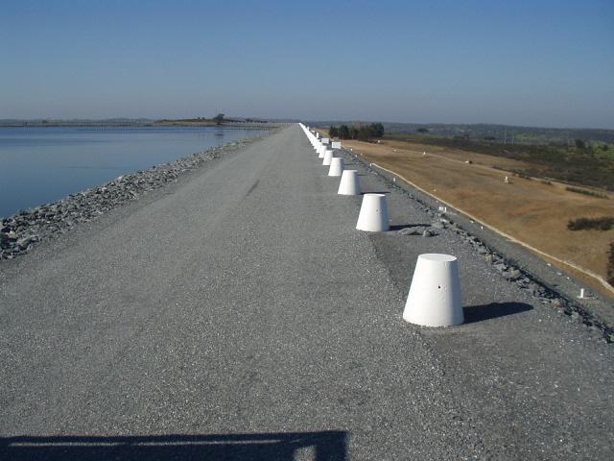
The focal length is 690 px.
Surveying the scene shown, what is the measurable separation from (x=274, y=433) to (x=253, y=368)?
112 centimetres

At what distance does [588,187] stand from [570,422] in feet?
115

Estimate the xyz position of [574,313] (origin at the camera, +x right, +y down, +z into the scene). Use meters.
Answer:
(2.85, 0.89, 7.38)

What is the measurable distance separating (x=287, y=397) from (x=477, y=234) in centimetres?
1032

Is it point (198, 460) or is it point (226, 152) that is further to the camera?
point (226, 152)

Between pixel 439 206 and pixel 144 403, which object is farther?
pixel 439 206

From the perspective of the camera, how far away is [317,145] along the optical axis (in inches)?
1497

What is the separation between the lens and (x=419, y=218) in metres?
13.6

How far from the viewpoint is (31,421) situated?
15.5 ft

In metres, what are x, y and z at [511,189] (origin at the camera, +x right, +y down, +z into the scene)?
(8.52, -1.70, 28.75)

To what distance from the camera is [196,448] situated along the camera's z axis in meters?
4.28

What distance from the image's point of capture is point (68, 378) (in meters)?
5.43

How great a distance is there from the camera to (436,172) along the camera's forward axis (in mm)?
33094

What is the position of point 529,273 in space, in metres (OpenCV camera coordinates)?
(3.38, 0.65, 10.51)

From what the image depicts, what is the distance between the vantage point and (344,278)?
8.49 metres

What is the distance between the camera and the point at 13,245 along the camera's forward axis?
11.9 m

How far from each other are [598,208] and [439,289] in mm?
17349

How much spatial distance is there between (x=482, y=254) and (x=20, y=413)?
713 centimetres

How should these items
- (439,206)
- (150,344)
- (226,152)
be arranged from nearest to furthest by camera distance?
(150,344) < (439,206) < (226,152)

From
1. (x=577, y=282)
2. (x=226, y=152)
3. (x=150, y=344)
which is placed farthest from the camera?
(x=226, y=152)

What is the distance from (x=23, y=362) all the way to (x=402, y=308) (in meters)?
3.62

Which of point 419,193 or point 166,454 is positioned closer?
point 166,454

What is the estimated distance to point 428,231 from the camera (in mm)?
11469
